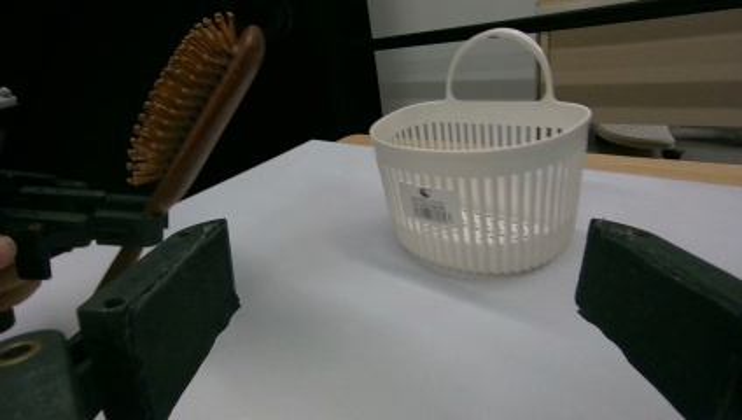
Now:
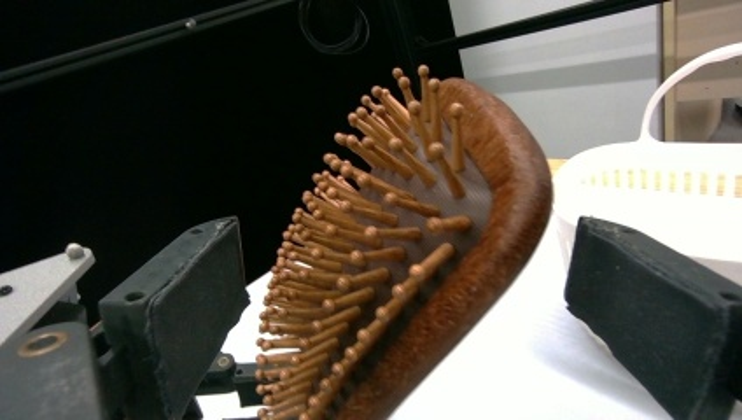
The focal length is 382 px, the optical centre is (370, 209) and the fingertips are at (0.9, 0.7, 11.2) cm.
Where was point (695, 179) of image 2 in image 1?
[480, 130]
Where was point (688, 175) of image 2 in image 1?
[475, 127]
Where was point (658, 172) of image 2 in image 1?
[455, 124]
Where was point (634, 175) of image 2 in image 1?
[436, 128]
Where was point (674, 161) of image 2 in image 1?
[466, 115]
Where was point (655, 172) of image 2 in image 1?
[453, 124]
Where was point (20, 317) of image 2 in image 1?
out of view
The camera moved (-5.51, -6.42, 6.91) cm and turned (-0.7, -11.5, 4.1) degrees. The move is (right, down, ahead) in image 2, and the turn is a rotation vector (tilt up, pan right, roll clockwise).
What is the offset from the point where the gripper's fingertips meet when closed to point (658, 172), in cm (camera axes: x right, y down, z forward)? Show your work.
In image 1: (455, 124)
Lens distortion: small
With the camera's turn undone = (455, 124) rotated by (0.7, 11.5, -4.1) degrees = (534, 104)
Disparity in x = 534 - 658 = -124 px
Pixels from centre = 534 - 370 = 164 px
Depth = (focal length * move right - pixels from centre * move ahead) / disparity = (382 * (-5.51) - 164 * 6.91) / (-124) = (-2104.82 - 1133.24) / (-124) = -3238.06 / (-124) = 26.1 cm
Right of the camera ≈ 20.0 cm
Down from the camera ≈ -2.6 cm
From the fingertips = (right, down, depth) - fingertips = (20.0, -2.6, 26.1) - (0.9, 0.7, 11.2) = (19.1, -3.3, 14.9) cm
Between the fingers? no
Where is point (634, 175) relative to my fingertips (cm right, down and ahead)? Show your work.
In image 1: (436, 128)
Lens distortion: small
With the camera's turn undone = (436, 128) rotated by (0.7, 11.5, -4.1) degrees = (513, 111)
Disparity in x = 513 - 634 = -121 px
Pixels from centre = 513 - 370 = 143 px
Depth = (focal length * move right - pixels from centre * move ahead) / disparity = (382 * (-5.51) - 143 * 6.91) / (-121) = (-2104.82 - 988.13) / (-121) = -3092.95 / (-121) = 25.6 cm
Right of the camera ≈ 17.9 cm
Down from the camera ≈ -2.3 cm
From the fingertips = (right, down, depth) - fingertips = (17.9, -2.3, 25.6) - (0.9, 0.7, 11.2) = (17.0, -3.0, 14.4) cm
Between the fingers? no
